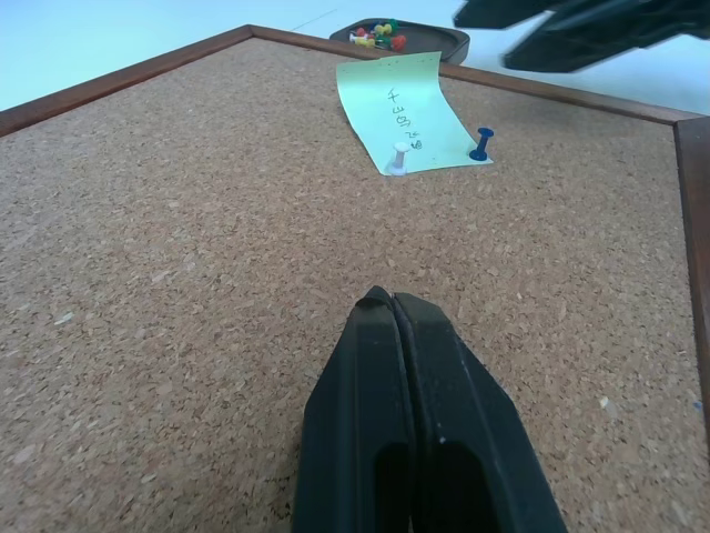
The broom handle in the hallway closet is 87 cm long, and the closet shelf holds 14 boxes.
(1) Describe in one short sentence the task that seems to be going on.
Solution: A note seems to be getting pinned to a cork board with pushpins.
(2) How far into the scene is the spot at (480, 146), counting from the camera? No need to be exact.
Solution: around 18 centimetres
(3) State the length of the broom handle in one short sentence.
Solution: The broom handle is 87 cm long.
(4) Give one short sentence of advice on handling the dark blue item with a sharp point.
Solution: Grip it by its plastic head and pull it straight out, keeping clear of the point.
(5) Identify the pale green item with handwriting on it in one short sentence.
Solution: It is a paper note.
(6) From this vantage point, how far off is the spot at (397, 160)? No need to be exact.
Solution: around 17 centimetres
